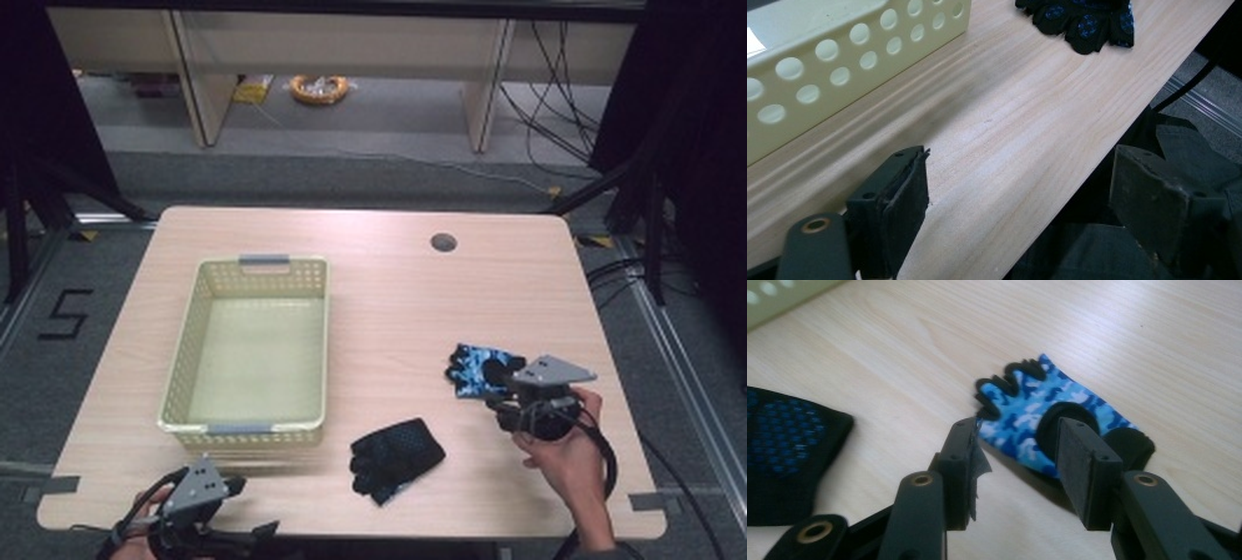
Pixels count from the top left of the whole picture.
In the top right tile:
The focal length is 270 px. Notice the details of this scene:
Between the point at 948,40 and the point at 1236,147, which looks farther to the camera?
the point at 1236,147

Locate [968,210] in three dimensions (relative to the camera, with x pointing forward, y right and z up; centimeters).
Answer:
(12.3, -1.2, -3.2)

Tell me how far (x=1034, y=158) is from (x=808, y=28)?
6.08 inches

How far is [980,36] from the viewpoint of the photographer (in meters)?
0.182

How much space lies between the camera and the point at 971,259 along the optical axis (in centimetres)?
11.3

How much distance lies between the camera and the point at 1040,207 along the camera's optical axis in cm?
12.9

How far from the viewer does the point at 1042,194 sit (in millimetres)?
133

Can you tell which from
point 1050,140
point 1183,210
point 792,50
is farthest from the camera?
point 1050,140

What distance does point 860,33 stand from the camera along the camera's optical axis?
0.377ft

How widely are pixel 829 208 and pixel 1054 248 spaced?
0.531ft

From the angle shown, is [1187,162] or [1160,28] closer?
[1160,28]

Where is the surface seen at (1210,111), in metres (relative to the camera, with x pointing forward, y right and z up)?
(1.181, 0.962, 0.128)

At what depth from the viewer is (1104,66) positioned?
186mm

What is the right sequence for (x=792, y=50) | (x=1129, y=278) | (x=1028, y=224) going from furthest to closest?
1. (x=1129, y=278)
2. (x=1028, y=224)
3. (x=792, y=50)

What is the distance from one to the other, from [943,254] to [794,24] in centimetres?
16.1

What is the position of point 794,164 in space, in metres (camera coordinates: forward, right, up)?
(0.122, -0.090, -0.011)

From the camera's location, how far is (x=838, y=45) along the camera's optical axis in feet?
0.363

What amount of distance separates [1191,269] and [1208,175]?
0.800ft

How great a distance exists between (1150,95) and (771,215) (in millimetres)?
215

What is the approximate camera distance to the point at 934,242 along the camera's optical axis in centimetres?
11.5

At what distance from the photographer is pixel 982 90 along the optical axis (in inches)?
6.27

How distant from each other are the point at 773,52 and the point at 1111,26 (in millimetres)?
195

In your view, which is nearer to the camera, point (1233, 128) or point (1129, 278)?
point (1129, 278)
